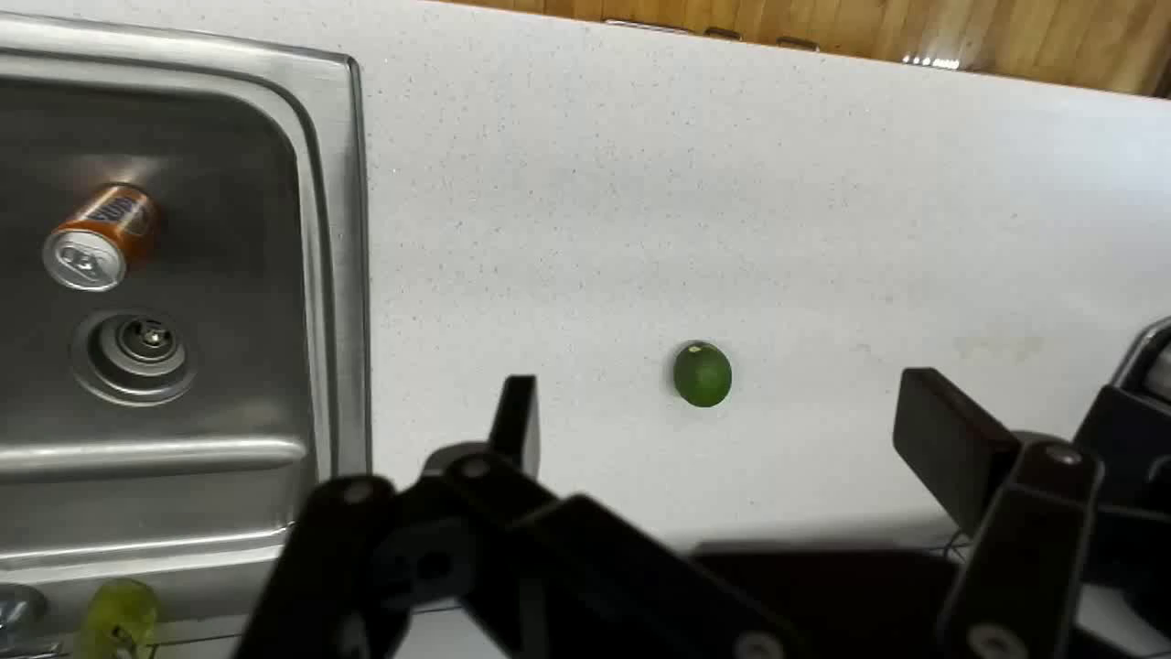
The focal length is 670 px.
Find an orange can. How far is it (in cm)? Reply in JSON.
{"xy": [103, 239], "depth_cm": 51.8}
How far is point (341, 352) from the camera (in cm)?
58.0
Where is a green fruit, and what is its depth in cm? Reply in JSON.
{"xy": [701, 362], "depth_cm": 64.6}
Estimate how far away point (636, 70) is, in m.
0.54
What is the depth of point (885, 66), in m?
0.59
